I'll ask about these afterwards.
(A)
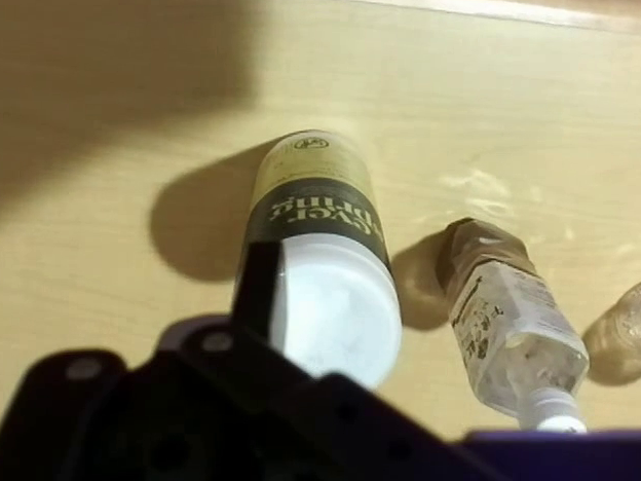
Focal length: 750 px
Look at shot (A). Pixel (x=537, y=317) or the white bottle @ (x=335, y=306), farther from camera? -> pixel (x=537, y=317)
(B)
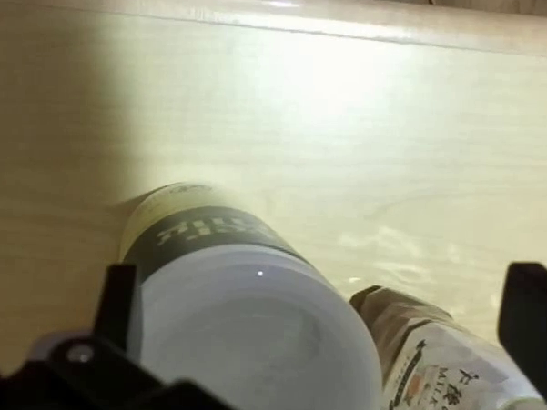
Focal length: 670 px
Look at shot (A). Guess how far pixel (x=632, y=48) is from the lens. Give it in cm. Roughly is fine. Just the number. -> 52
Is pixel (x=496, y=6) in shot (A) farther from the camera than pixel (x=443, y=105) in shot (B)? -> yes
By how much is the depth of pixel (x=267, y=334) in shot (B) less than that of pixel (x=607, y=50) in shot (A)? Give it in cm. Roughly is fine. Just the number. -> 33
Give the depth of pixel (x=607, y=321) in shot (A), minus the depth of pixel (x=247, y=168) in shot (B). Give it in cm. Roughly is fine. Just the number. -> 20
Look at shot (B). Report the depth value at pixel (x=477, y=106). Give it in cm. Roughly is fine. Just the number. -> 44
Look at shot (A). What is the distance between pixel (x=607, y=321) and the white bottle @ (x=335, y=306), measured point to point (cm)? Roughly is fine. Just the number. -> 35
